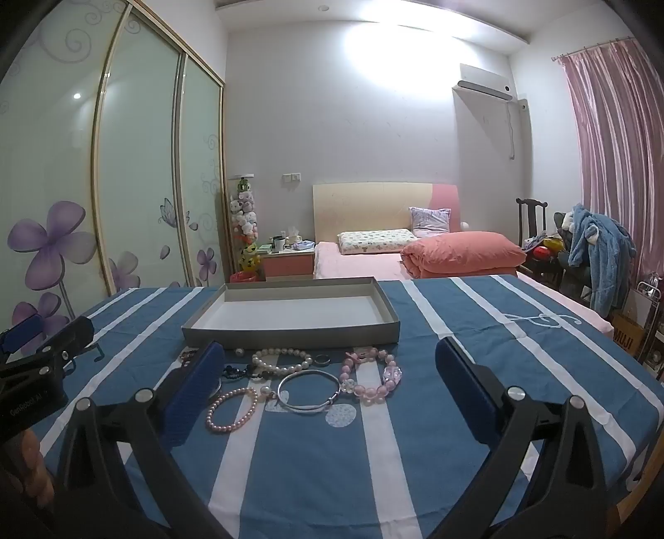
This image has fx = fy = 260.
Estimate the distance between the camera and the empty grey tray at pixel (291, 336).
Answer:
33.4 cm
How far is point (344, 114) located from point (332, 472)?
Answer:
259.8 cm
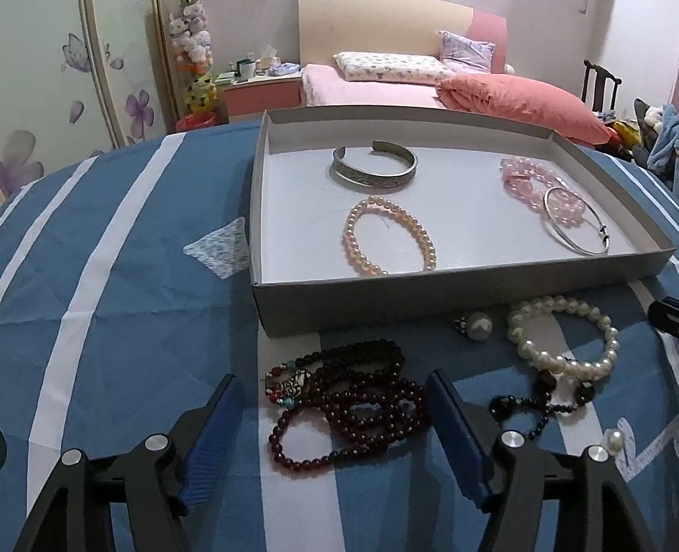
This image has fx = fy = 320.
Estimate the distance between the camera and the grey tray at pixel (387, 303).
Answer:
12.8 cm
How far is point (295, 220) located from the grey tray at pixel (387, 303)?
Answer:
9.1 cm
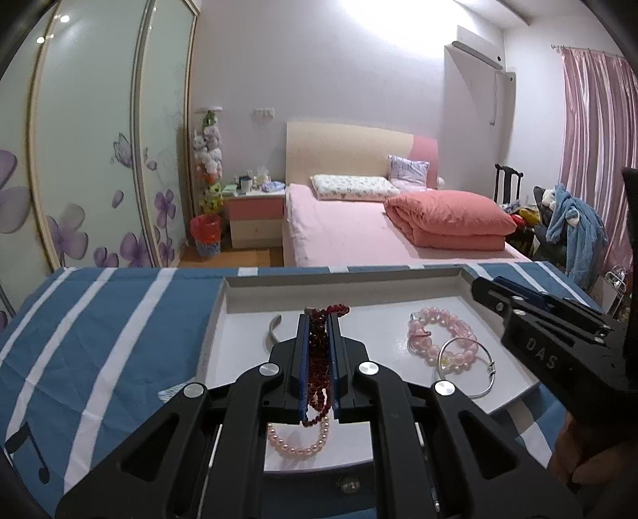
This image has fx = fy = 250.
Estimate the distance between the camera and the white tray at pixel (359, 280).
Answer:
29.2 cm
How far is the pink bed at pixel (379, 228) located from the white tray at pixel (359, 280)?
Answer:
111.4 cm
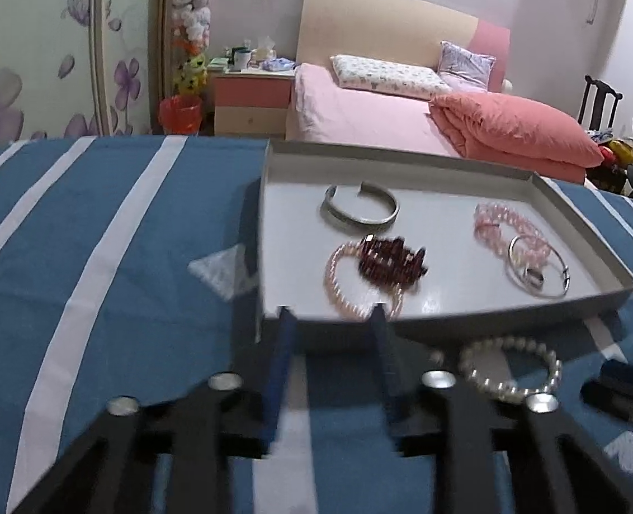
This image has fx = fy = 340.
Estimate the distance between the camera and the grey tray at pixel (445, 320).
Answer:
17.5 cm
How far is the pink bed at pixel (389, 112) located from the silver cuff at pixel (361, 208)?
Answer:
133.0 cm
